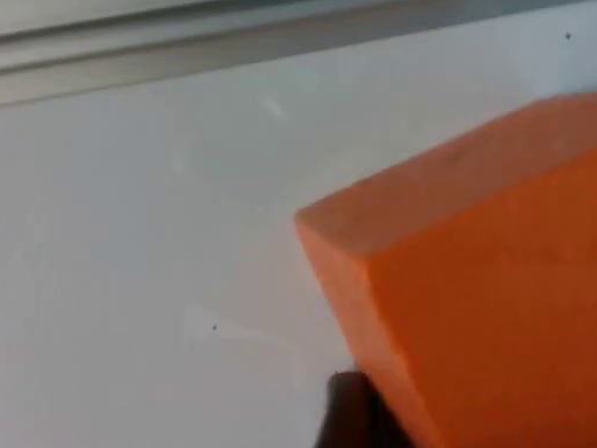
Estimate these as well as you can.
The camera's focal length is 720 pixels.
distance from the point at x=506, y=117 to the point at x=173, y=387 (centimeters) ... 7.9
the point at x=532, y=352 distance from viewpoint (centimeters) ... 8.1
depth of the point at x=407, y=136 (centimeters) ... 13.2
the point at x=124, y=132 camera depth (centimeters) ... 12.5
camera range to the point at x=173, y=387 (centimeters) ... 13.1
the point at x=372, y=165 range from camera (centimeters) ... 13.2
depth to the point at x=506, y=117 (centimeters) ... 13.3
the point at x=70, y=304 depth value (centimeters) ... 12.7
